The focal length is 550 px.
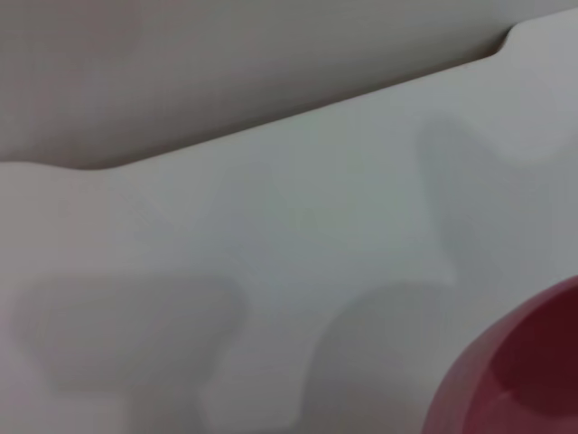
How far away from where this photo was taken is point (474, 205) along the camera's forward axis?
1.132ft

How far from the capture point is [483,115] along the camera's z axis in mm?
388

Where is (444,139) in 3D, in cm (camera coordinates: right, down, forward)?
(10.9, -5.4, 37.2)

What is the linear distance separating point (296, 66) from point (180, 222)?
0.441 feet

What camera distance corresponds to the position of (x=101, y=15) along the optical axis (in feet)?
0.877

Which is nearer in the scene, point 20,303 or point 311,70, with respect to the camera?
point 20,303

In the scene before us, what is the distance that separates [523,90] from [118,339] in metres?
0.326

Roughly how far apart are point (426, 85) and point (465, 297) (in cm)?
16.6

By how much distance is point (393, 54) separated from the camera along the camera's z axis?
0.405 meters

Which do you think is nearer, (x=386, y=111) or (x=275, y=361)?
(x=275, y=361)

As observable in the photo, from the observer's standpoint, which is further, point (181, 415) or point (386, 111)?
point (386, 111)

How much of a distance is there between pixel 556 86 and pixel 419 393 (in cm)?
26.4

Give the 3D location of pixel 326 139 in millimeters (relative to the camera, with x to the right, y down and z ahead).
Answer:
(28, -52, 358)

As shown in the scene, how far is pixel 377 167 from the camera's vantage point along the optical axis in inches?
13.85

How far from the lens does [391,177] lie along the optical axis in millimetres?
349

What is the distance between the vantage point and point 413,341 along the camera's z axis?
11.49 inches

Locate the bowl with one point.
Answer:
[524, 381]

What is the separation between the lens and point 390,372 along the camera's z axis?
281mm
